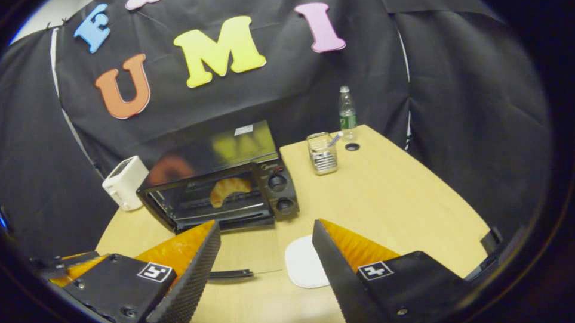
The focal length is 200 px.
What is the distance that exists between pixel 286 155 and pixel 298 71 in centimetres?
40.9

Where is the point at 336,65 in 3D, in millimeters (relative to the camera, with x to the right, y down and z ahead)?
(233, -477, 736)

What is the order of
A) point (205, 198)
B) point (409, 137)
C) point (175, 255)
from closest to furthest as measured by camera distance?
point (175, 255) → point (205, 198) → point (409, 137)

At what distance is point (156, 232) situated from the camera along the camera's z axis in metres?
0.455

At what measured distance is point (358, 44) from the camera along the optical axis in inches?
27.11

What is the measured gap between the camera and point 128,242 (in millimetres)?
410

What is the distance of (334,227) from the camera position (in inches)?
5.06

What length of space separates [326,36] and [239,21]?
15.22 inches

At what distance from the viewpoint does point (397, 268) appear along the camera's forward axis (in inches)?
2.65

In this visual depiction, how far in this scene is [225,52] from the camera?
64.8 centimetres

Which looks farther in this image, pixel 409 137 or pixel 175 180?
pixel 409 137

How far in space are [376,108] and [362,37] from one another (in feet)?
1.369

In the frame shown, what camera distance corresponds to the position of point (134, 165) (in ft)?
1.888

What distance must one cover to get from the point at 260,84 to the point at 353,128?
1.412 feet

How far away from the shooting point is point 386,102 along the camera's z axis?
85.5 cm

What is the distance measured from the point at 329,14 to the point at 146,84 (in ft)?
2.971

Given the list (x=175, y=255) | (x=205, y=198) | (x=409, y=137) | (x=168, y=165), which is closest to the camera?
(x=175, y=255)

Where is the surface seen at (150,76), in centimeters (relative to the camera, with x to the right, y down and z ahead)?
(-58.7, -41.9, 59.4)

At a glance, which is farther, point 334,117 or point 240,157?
point 334,117

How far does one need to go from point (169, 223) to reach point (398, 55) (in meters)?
1.246

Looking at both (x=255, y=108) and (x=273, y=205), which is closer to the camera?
(x=273, y=205)

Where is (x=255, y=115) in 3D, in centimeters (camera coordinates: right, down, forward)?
(-13.4, -22.3, 79.5)

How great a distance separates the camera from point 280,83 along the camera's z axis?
745 mm
